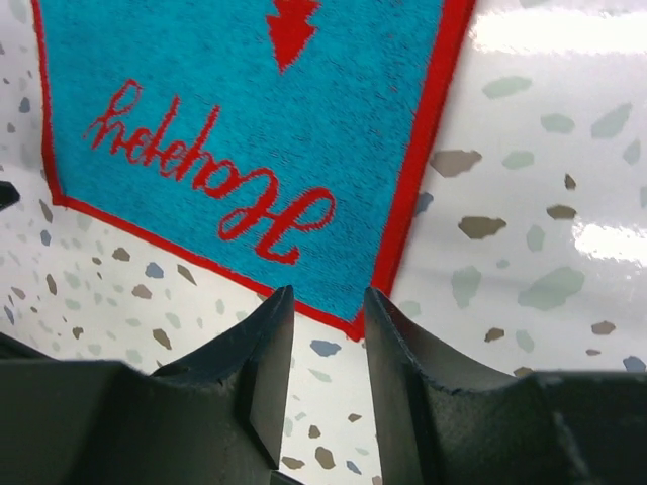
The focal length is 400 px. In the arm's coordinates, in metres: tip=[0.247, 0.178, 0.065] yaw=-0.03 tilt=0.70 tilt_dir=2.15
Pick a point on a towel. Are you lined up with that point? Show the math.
Towel: at (253, 135)
Spot straight below the gripper: (376, 253)
Error right in the picture: about -0.066 m
Error up in the picture: about 0.055 m
Picture right, in the arm's axes = (cos(yaw), sin(yaw)) = (cos(-0.03), sin(-0.03)) = (1.000, -0.030)
Picture up, in the arm's axes = (-sin(yaw), cos(yaw)) = (0.030, 1.000)
Move = error right * picture right + error up * picture up = -0.066 * (1.000, -0.030) + 0.055 * (0.030, 1.000) = (-0.064, 0.057) m
Target = tip + move = (0.247, 0.178) + (-0.064, 0.057) = (0.183, 0.235) m
Distance to move = sqrt((-0.064)^2 + 0.057^2) = 0.086 m
Lined up (within 0.02 m)? 0.086 >= 0.02, so no
